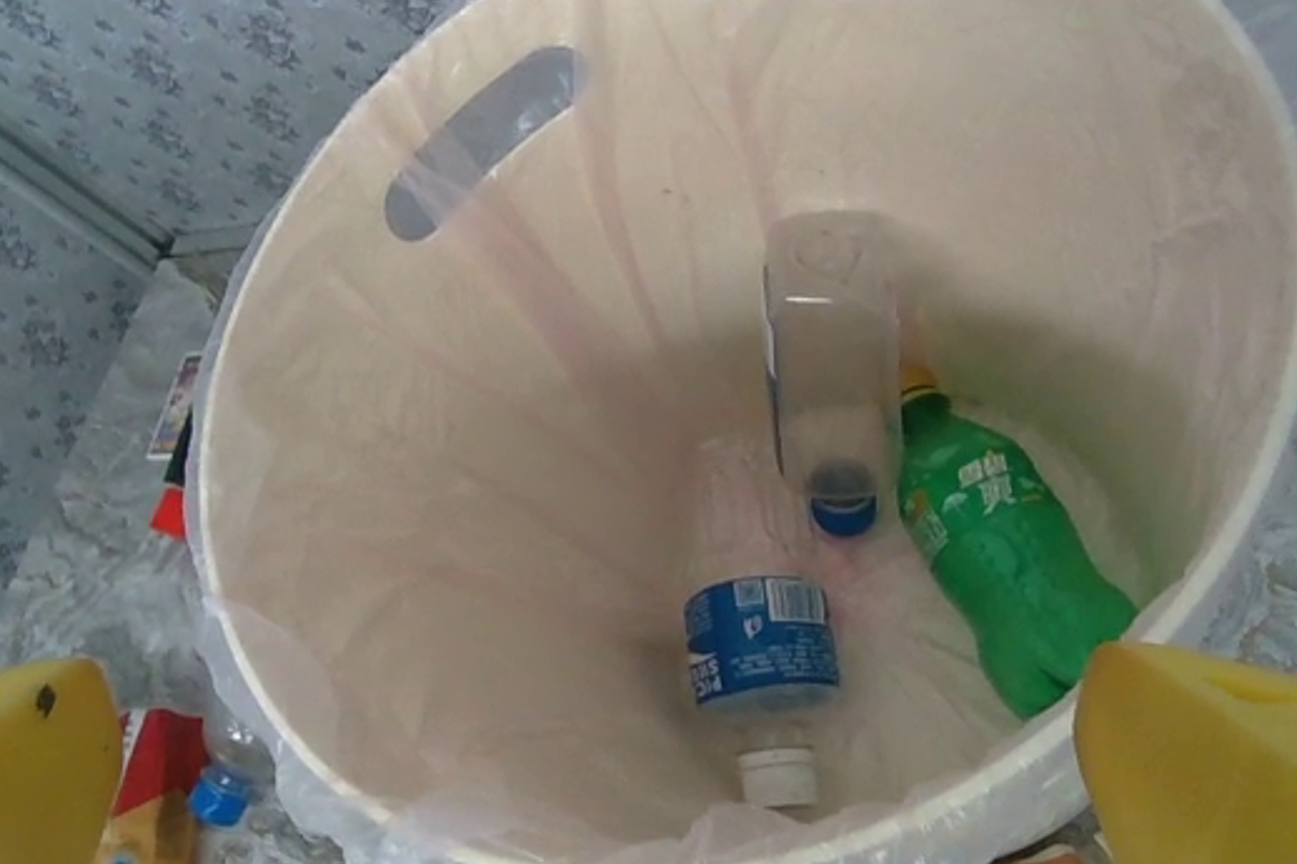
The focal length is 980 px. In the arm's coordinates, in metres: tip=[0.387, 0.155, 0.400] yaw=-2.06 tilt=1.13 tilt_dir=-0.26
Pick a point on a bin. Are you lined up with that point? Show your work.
Bin: at (1010, 33)
Going straight down, the gripper lands at: (821, 826)
Gap right in the picture: about 0.074 m
Gap up in the picture: about 0.199 m
Picture right, in the arm's axes = (cos(yaw), sin(yaw)) = (cos(-2.06), sin(-2.06)) = (-0.470, -0.883)
Picture up, in the arm's axes = (-sin(yaw), cos(yaw)) = (0.883, -0.470)
Move = gap right * picture right + gap up * picture up = 0.074 * (-0.470, -0.883) + 0.199 * (0.883, -0.470) = (0.141, -0.159) m
New position = tip + move = (0.387, 0.155) + (0.141, -0.159) = (0.528, -0.004) m
Distance to move = sqrt(0.141^2 + (-0.159)^2) = 0.213 m
Lined up (within 0.02 m)? 0.213 >= 0.02, so no
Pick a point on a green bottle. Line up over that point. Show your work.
Green bottle: at (992, 529)
Going straight down, the gripper lands at: (821, 826)
Gap right in the picture: about 0.029 m
Gap up in the picture: about 0.138 m
Picture right, in the arm's axes = (cos(yaw), sin(yaw)) = (cos(-2.06), sin(-2.06)) = (-0.470, -0.883)
Picture up, in the arm's axes = (-sin(yaw), cos(yaw)) = (0.883, -0.470)
Move = gap right * picture right + gap up * picture up = 0.029 * (-0.470, -0.883) + 0.138 * (0.883, -0.470) = (0.108, -0.090) m
New position = tip + move = (0.387, 0.155) + (0.108, -0.090) = (0.495, 0.065) m
Distance to move = sqrt(0.108^2 + (-0.090)^2) = 0.141 m
Lined up already (within 0.02 m)? 0.141 >= 0.02, so no
